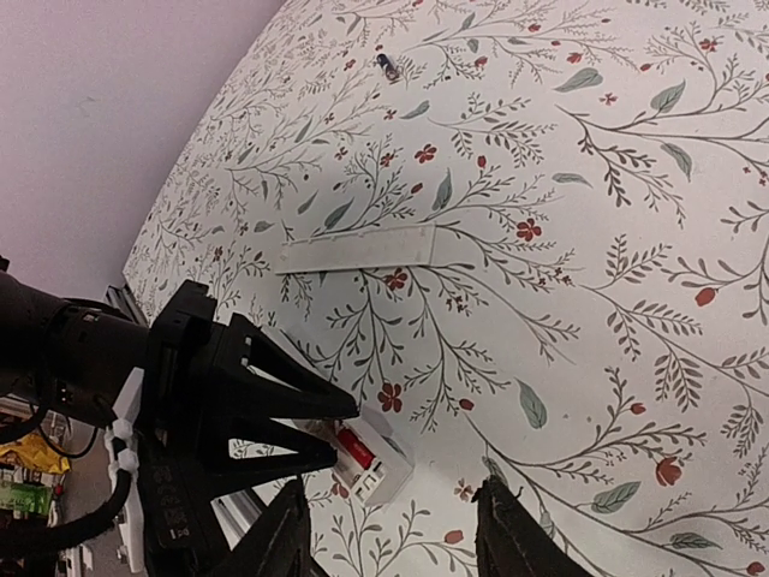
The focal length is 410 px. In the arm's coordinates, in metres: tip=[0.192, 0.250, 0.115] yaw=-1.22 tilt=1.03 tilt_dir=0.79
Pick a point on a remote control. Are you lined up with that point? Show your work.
Remote control: at (387, 462)
Where the gripper would land if lowered straight down: (523, 475)
Error right in the picture ≈ -0.074 m
Error up in the picture ≈ 0.011 m
Picture right, in the arm's axes = (cos(yaw), sin(yaw)) = (cos(-1.22), sin(-1.22)) = (0.344, -0.939)
Picture up, in the arm's axes = (-sin(yaw), cos(yaw)) = (0.939, 0.344)
Move = error right × picture right + error up × picture up = -0.074 × (0.344, -0.939) + 0.011 × (0.939, 0.344) = (-0.015, 0.073) m
Target = tip + move = (0.192, 0.250) + (-0.015, 0.073) = (0.177, 0.323) m
Length of the move = √((-0.015)² + 0.073²) = 0.075 m
Lined up (within 0.02 m)? 0.075 ≥ 0.02, so no
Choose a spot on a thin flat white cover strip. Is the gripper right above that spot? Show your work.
Thin flat white cover strip: at (358, 251)
Where the gripper would land if lowered straight down: (523, 475)
Error right in the picture ≈ -0.097 m
Error up in the picture ≈ 0.153 m
Picture right, in the arm's axes = (cos(yaw), sin(yaw)) = (cos(-1.22), sin(-1.22)) = (0.344, -0.939)
Picture up, in the arm's axes = (-sin(yaw), cos(yaw)) = (0.939, 0.344)
Move = error right × picture right + error up × picture up = -0.097 × (0.344, -0.939) + 0.153 × (0.939, 0.344) = (0.110, 0.144) m
Target = tip + move = (0.192, 0.250) + (0.110, 0.144) = (0.302, 0.394) m
Length of the move = √(0.110² + 0.144²) = 0.181 m
Lined up (within 0.02 m)? 0.181 ≥ 0.02, so no
